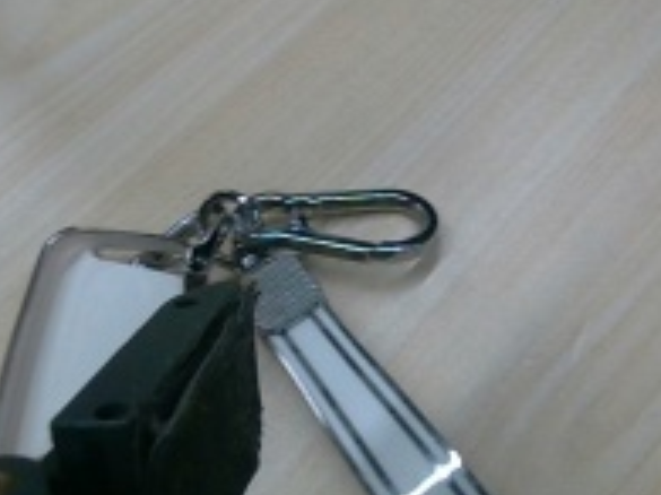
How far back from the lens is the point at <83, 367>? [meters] approximately 0.155 meters
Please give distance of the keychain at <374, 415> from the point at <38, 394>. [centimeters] approximately 6.9 centimeters
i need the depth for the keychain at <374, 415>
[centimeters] approximately 13.6 centimeters
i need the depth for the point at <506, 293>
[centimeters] approximately 15.8 centimeters
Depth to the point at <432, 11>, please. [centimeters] approximately 20.3 centimeters
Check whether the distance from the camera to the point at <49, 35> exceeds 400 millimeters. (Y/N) N
